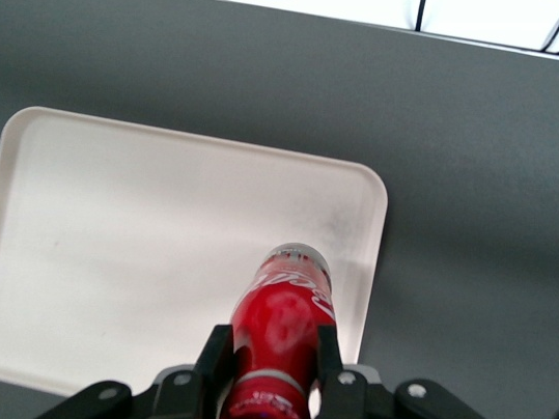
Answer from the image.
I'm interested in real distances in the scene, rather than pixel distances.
The distance separating pixel (194,329) and pixel (273,418) is roughly 294 millimeters.
From the camera's viewpoint, the farther of pixel (407,408) and pixel (15,387) is pixel (15,387).
In camera coordinates, pixel (273,418) has a depth of 107 millimeters.
